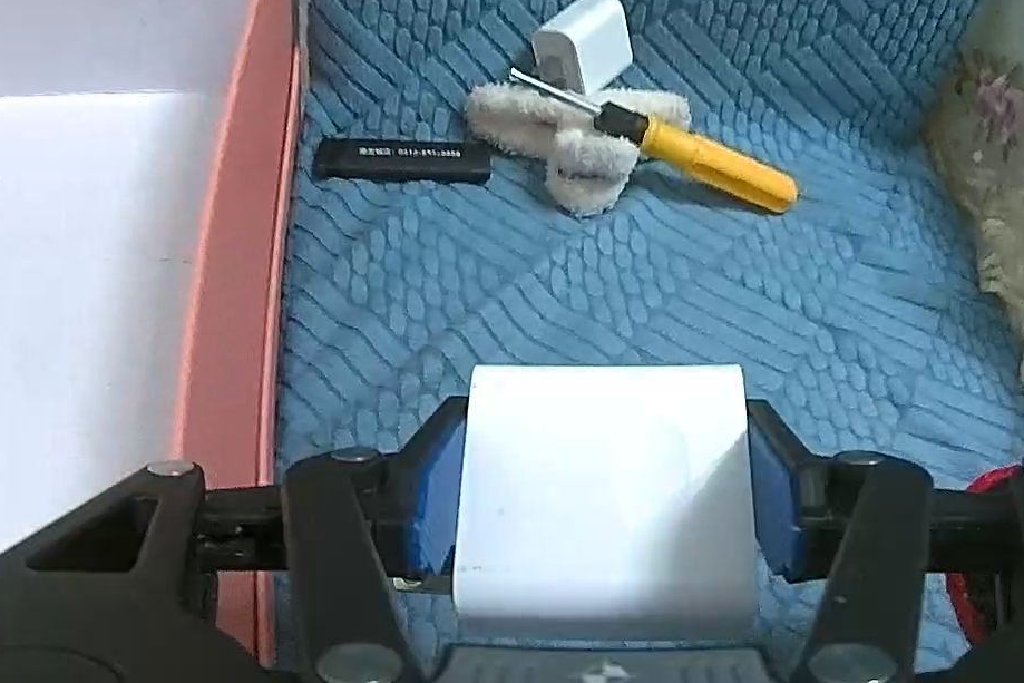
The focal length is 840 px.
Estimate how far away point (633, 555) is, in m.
0.12
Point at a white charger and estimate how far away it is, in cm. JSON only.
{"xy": [583, 45], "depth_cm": 39.4}
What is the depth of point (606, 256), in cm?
38.8
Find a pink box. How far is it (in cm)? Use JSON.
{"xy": [7, 135], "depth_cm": 35.2}
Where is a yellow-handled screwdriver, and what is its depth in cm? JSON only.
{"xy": [694, 155], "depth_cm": 40.4}
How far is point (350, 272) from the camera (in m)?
0.35
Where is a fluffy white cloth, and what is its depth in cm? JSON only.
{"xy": [588, 165], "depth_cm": 38.6}
